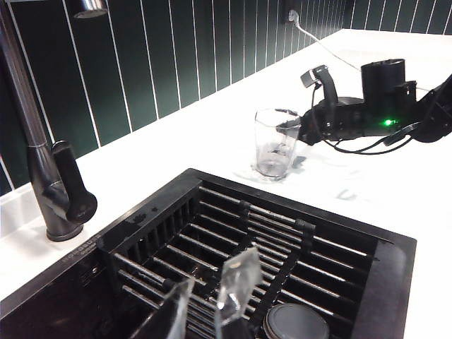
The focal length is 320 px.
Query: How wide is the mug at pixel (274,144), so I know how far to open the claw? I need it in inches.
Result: To fit around the mug at pixel (274,144), the fingers should spread 2.8in.
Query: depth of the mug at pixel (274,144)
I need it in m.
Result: Along the camera's viewing axis, the mug at pixel (274,144) is 0.542m out.
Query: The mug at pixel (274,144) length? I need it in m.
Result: Based on the photo, the length of the mug at pixel (274,144) is estimated at 0.124m.
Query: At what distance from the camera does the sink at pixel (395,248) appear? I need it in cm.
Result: The camera sees the sink at pixel (395,248) at a depth of 43.0cm.
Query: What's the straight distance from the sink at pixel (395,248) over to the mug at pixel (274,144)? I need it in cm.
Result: The vector from the sink at pixel (395,248) to the mug at pixel (274,144) has a length of 23.7cm.
